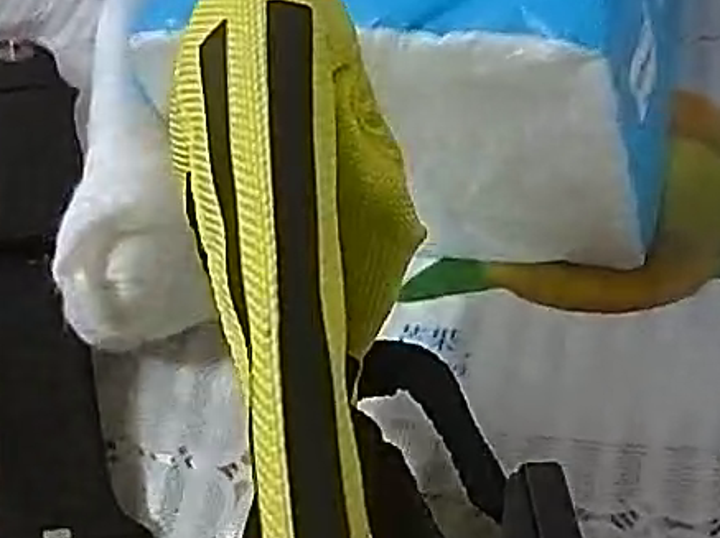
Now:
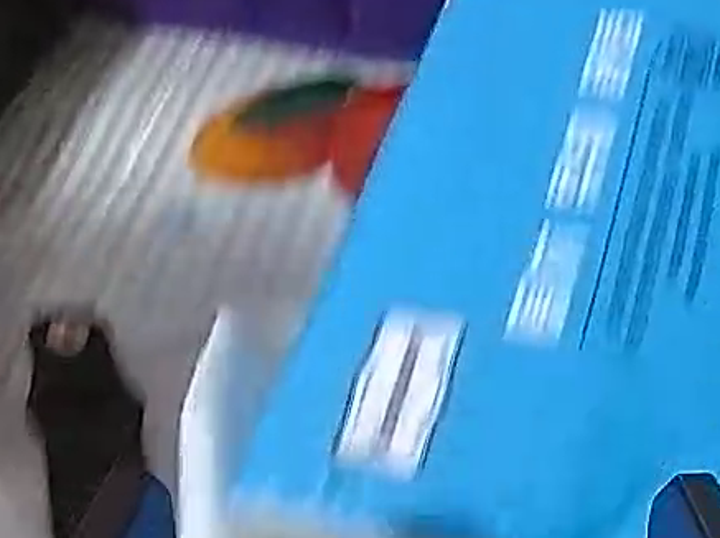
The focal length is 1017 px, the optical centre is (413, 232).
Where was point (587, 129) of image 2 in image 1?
out of view
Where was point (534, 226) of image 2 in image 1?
out of view
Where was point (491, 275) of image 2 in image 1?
out of view
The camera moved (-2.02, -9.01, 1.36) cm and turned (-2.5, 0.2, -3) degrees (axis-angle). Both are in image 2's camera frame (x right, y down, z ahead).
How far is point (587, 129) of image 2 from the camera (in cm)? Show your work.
In image 1: out of view, so can't triangulate
Depth ≈ 19.2 cm
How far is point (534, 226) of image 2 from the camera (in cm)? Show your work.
In image 1: out of view, so can't triangulate
Depth ≈ 17.9 cm
